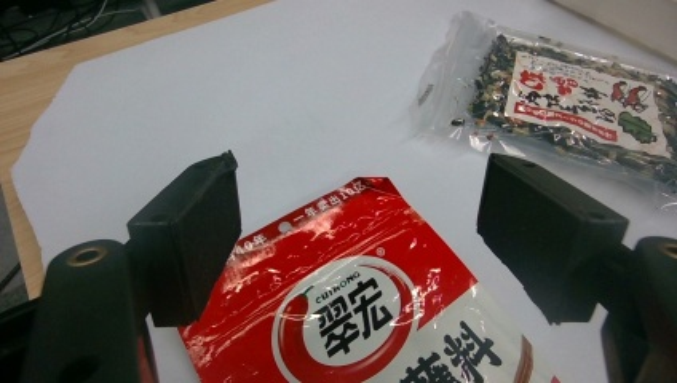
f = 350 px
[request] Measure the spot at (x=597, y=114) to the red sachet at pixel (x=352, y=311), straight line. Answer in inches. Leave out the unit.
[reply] 10.1
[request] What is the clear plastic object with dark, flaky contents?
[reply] It is a clear plastic packet of what looks like dried food, with a printed label on it.
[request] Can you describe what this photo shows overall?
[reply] Two packaged items lie on a white sheet over a wooden surface, seen from between two black gripper jaws. One is a shiny red and white packet with Chinese writing, and the other is a clear bag of dark and pale bits with a printed label. Some cables are visible in the top left corner.
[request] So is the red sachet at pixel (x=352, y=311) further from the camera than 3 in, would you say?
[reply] Yes
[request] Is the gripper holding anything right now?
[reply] No, the jaws are open and nothing is held between them.
